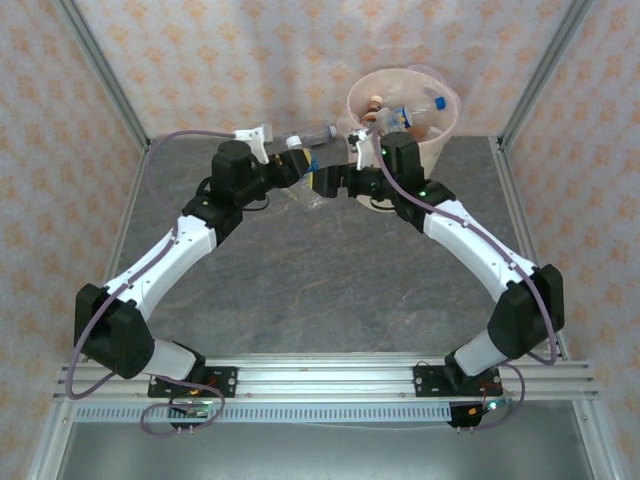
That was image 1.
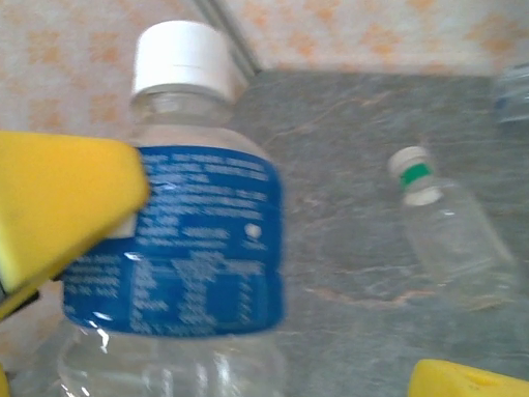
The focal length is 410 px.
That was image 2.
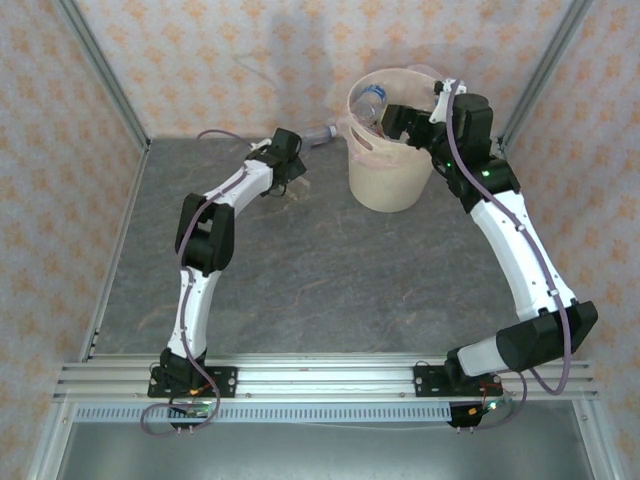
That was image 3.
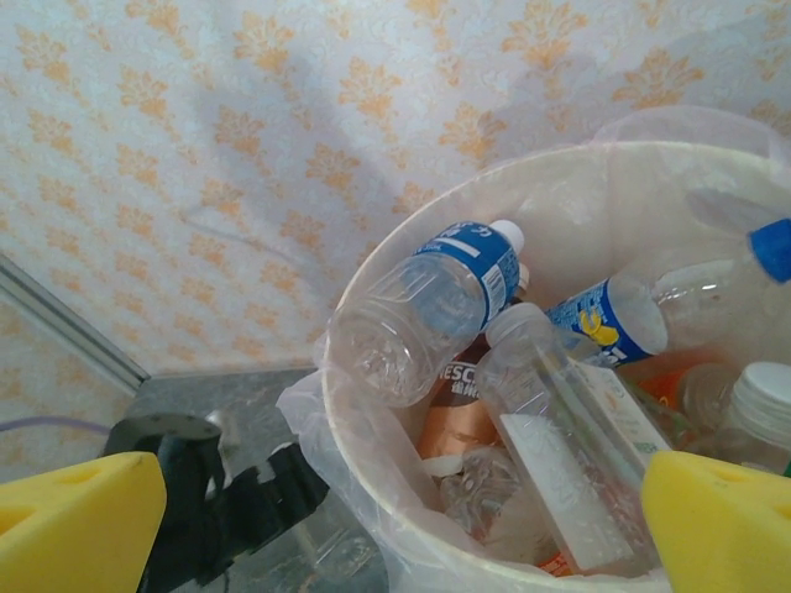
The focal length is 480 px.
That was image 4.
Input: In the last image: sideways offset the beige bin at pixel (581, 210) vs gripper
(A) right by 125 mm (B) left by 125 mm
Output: (A)
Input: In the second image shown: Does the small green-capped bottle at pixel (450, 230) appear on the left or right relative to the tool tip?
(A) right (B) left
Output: (A)
